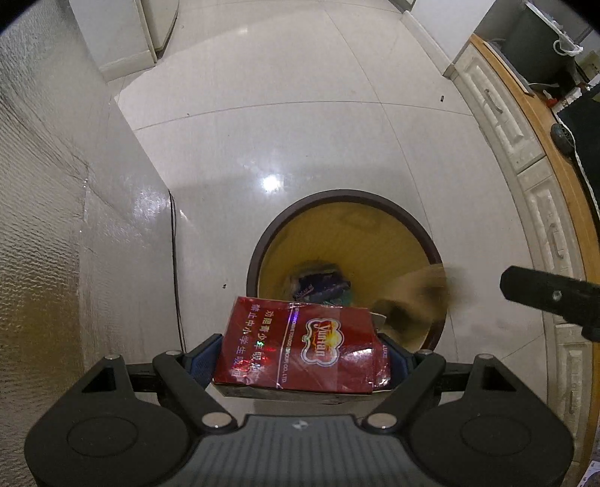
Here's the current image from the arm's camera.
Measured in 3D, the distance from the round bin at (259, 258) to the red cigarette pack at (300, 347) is 7.5 inches.
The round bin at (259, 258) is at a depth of 12.0 inches.
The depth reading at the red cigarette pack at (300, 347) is 4.9 inches.
